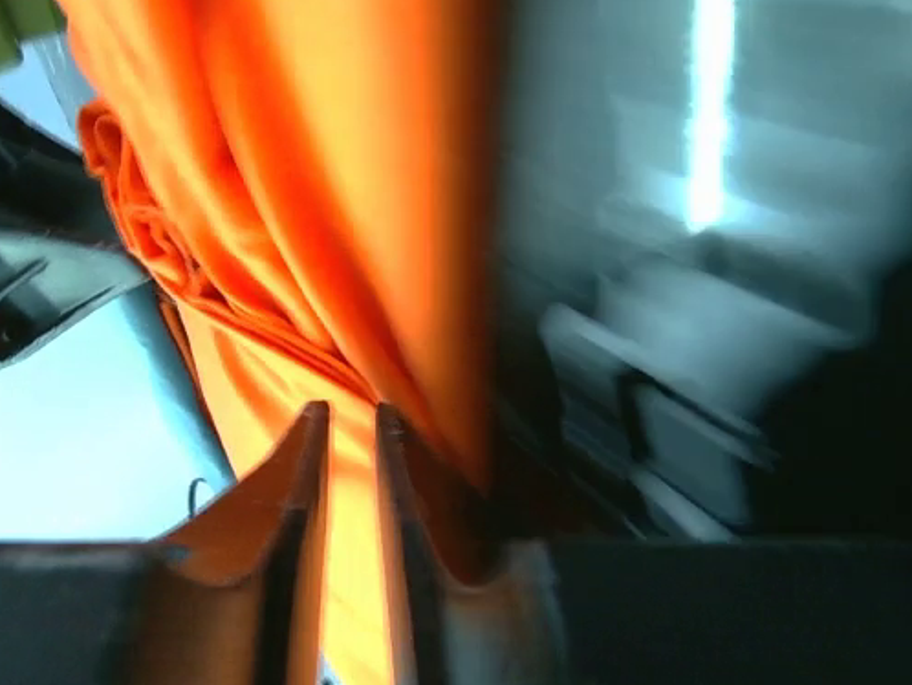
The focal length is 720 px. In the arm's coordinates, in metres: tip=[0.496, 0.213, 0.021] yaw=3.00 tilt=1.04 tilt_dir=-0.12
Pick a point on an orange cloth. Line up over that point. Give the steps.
Orange cloth: at (277, 26)
Where the gripper would land: (355, 409)
Offset right in the image ~ -0.032 m
Offset up in the image ~ 0.068 m
Image right, in the arm's axes = (cos(yaw), sin(yaw)) = (cos(3.00), sin(3.00)) = (-0.990, 0.141)
Image up, in the arm's axes = (-sin(yaw), cos(yaw)) = (-0.141, -0.990)
Move = offset right * image right + offset up * image up = -0.032 * (-0.990, 0.141) + 0.068 * (-0.141, -0.990) = (0.022, -0.072) m
New position = tip + move = (0.496, 0.213) + (0.022, -0.072) = (0.518, 0.141) m
Distance to move = sqrt(0.022**2 + (-0.072)**2) = 0.075 m
Lined up before the move (within 0.02 m)? 0.075 >= 0.02, so no
